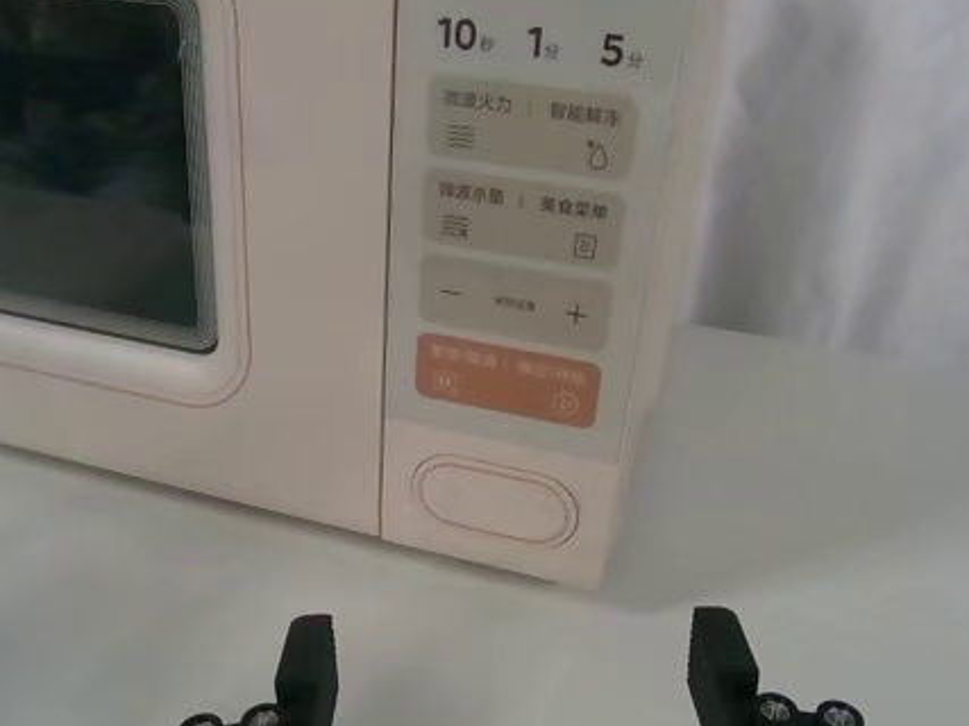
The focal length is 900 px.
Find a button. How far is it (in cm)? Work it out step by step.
Position in the image: (493, 502)
Edges: (412, 483), (577, 518)
Apparent span = sqrt((577 - 412)^2 + (518 - 483)^2) = 169 px
Real span ≈ 5.7 cm
Distance = focal length * real span / apparent span = 900 * 5.7 / 169 = 30.4 cm
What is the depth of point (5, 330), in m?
0.336
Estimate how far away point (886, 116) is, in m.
0.554
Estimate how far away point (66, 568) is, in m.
0.317
